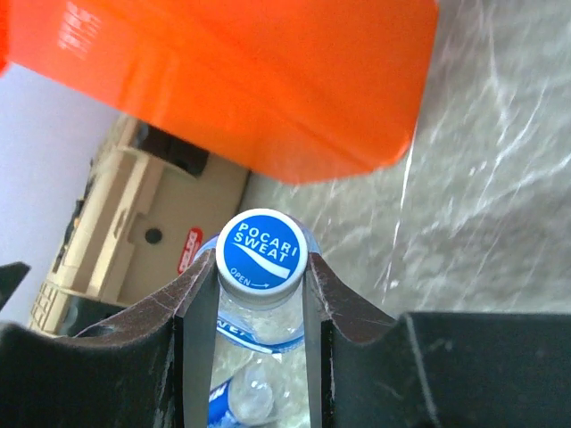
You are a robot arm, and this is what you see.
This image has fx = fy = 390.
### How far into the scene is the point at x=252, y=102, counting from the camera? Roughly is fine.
about 345 mm

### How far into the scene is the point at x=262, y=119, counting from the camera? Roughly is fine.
about 373 mm

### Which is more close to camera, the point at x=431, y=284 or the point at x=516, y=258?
the point at x=516, y=258

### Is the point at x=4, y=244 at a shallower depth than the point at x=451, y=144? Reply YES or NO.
NO

